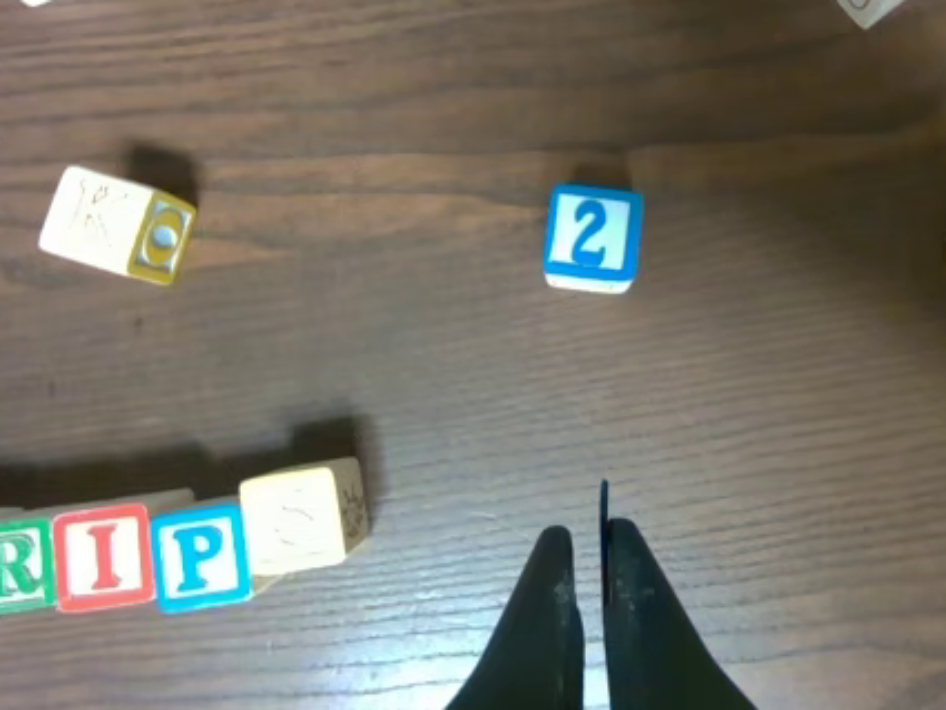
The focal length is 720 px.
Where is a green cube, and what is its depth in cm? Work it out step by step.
Position in the image: (3, 548)
Edge pixels: (1, 523), (9, 612)
Size in the image = sqrt((9 - 1)^2 + (612 - 523)^2) = 89 px
Physical size: about 2.7 cm
Depth = focal length * physical size / size in the image = 720 * 2.7 / 89 = 21.8 cm
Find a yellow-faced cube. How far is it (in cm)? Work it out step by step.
Position in the image: (116, 223)
Edge pixels: (103, 268), (132, 183)
Size in the image = sqrt((132 - 103)^2 + (268 - 183)^2) = 90 px
Physical size: about 2.9 cm
Depth = focal length * physical size / size in the image = 720 * 2.9 / 90 = 23.2 cm
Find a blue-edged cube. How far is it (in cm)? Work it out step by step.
Position in the image: (201, 546)
Edge pixels: (192, 509), (206, 606)
Size in the image = sqrt((206 - 192)^2 + (606 - 509)^2) = 98 px
Physical size: about 3.0 cm
Depth = focal length * physical size / size in the image = 720 * 3.0 / 98 = 22.0 cm
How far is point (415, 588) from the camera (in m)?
0.25
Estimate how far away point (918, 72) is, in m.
0.27
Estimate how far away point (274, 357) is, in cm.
25.9
